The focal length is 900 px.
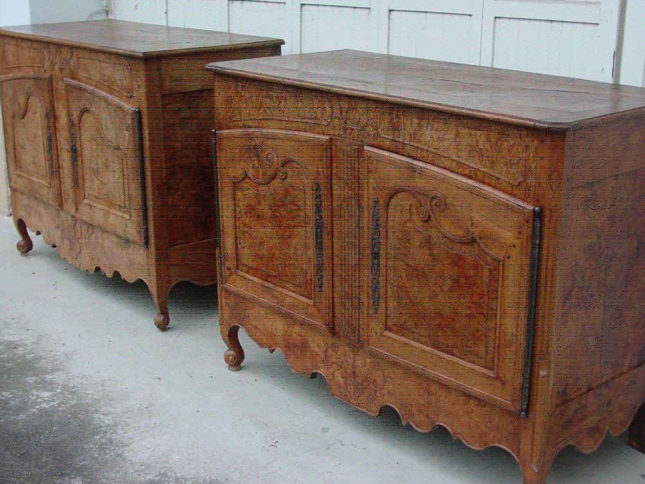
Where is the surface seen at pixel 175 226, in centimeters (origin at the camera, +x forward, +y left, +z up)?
(342, 56, 6)

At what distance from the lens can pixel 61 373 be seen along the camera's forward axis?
3173mm

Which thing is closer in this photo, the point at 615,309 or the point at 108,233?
the point at 615,309

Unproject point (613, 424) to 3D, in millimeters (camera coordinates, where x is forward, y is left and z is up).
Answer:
(2389, -780, -490)

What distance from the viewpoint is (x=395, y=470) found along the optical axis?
8.26ft

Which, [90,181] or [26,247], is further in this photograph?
[26,247]

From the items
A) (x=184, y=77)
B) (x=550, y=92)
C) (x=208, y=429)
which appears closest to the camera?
(x=550, y=92)

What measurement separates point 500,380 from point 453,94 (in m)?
0.73

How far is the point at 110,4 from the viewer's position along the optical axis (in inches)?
186

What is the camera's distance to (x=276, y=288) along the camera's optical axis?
2.82 m

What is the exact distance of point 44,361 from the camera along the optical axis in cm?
327

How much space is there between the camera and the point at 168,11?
4353mm

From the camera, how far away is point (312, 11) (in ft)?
11.8

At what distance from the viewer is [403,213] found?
2.33 metres

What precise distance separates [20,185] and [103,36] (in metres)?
0.89

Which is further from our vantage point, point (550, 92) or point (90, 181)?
point (90, 181)

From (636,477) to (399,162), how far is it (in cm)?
109

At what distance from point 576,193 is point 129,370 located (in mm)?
1810

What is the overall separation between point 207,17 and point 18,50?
844 mm

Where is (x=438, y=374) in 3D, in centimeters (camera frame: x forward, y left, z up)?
(233, -30, -34)

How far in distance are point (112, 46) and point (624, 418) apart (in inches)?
85.4

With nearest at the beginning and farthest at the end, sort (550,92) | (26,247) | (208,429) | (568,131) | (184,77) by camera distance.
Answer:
(568,131)
(550,92)
(208,429)
(184,77)
(26,247)

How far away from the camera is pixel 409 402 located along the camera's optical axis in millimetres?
2458
